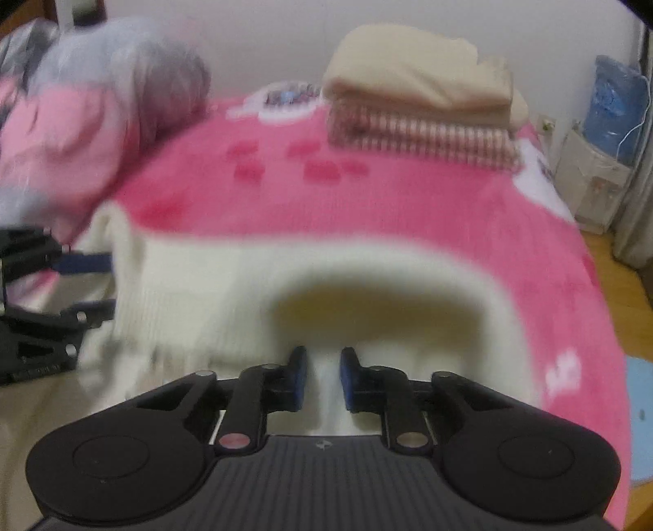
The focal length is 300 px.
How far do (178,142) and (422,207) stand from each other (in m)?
0.411

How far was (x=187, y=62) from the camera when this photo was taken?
391 mm

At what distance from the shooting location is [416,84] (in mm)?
274

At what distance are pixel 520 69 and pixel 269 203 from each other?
3.997ft

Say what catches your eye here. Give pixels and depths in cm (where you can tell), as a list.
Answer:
- blue bag [612,102]
- pink blanket [367,204]: 27.3 cm
- cream knitted sweater [204,294]

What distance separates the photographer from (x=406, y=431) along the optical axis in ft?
0.206

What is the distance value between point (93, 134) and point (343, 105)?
0.339 metres

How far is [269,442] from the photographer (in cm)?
6.0

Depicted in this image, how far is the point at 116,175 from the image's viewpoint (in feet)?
1.128

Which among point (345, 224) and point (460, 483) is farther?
point (345, 224)

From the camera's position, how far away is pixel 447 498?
41 mm

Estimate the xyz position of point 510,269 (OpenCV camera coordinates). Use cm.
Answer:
(14.5, -0.9, 20.5)

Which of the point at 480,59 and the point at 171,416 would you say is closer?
the point at 171,416

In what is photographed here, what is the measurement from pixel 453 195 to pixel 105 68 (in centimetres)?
50.1

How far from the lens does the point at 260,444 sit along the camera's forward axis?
6.0cm

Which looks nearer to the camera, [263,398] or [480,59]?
[263,398]

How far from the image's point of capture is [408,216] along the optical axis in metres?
0.256

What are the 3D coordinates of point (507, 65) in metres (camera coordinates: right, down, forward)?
(0.253, -0.295, 0.282)
